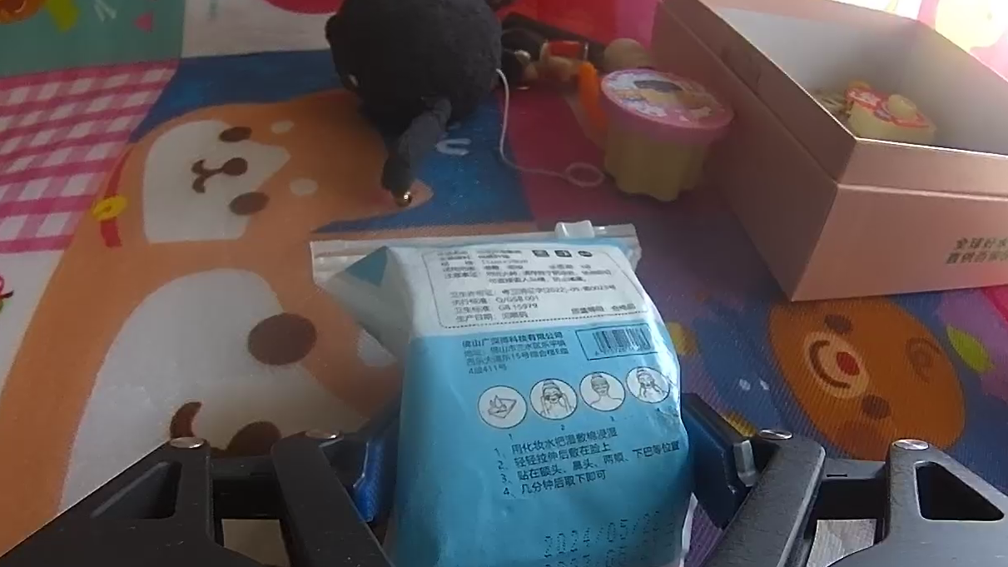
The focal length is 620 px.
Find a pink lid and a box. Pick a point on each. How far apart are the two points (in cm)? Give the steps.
Pink lid: at (666, 98), depth ≈ 24.5 cm
Box: at (919, 197), depth ≈ 19.5 cm
Difference across the image ≈ 9.6 cm
Depth difference = 24.5 - 19.5 = 5.0 cm
Straight-line distance = √(difference across the image² + depth difference²) = √(9.6² + 5.0²) = 10.8 cm
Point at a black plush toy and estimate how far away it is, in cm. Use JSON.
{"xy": [419, 56], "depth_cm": 25.3}
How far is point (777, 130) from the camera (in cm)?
22.0
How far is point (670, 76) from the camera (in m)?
0.266
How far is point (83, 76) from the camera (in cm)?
31.9
